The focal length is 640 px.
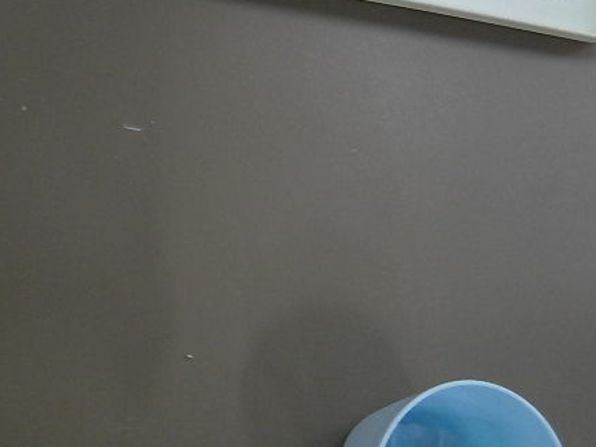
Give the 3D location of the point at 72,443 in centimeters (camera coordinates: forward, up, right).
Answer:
(27.6, -9.2, -9.5)

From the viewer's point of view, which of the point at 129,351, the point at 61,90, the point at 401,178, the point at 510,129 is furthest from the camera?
the point at 510,129

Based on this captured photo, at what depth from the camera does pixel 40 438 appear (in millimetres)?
274

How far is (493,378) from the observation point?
32.1cm

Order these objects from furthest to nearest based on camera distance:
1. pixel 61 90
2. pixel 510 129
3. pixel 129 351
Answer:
pixel 510 129
pixel 61 90
pixel 129 351

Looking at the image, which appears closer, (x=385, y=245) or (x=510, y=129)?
(x=385, y=245)

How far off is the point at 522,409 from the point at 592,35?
0.821ft

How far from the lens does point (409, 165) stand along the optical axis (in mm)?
343

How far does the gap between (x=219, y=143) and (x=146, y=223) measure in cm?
5.5

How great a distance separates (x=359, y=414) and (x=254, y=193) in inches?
4.62

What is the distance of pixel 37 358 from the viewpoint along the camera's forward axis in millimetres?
282

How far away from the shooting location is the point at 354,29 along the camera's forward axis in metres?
0.360

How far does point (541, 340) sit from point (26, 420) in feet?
0.811

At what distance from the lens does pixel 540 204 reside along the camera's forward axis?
35.3 cm

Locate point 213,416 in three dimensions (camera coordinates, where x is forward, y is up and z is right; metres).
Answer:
(0.290, -0.085, -0.037)

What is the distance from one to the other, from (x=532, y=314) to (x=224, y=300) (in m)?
0.160

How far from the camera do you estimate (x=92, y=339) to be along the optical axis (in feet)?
0.946

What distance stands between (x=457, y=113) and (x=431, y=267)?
9.2 centimetres

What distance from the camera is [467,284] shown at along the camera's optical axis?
0.331 m

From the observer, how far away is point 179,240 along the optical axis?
308mm

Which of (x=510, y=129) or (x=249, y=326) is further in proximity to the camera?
(x=510, y=129)

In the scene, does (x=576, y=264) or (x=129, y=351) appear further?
(x=576, y=264)

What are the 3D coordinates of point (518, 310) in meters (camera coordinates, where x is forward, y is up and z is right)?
(0.334, -0.045, 0.115)
